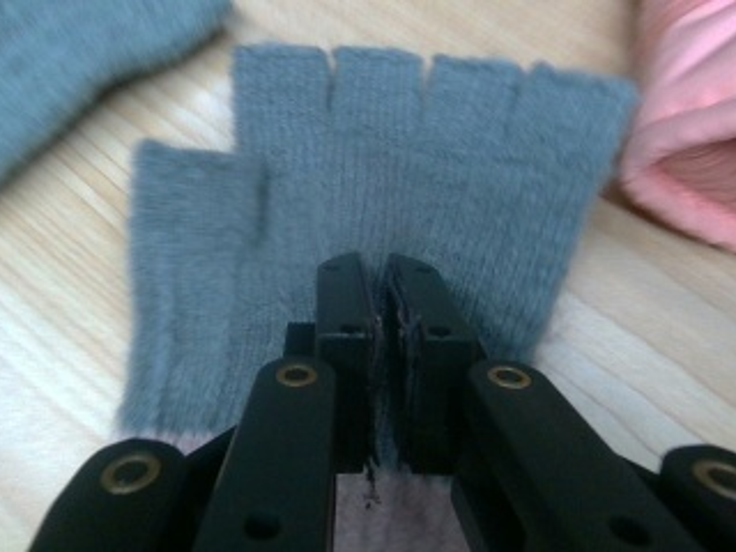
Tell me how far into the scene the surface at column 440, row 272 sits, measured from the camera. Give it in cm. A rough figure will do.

Estimated at 10 cm.

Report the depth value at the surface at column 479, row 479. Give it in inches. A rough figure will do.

Estimated at 3 in.

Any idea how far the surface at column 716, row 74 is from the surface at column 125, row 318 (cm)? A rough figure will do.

Somewhere around 14 cm.

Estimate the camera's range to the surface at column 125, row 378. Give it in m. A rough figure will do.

Maybe 0.11 m.

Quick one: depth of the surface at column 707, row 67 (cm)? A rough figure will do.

Roughly 11 cm from the viewpoint.

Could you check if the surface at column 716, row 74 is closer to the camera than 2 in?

no

